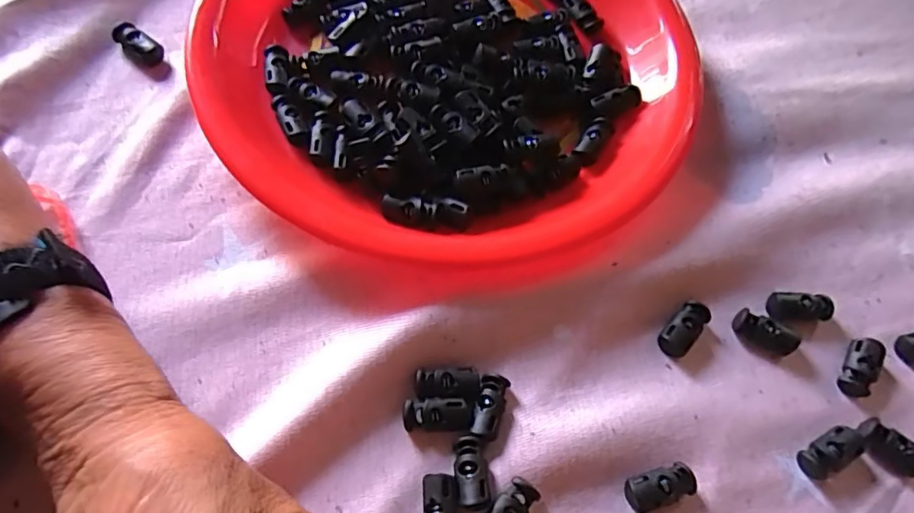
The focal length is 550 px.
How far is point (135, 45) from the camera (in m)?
0.288
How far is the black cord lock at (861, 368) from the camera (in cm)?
25.4
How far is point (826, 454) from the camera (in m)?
0.235
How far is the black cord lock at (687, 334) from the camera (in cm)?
25.5
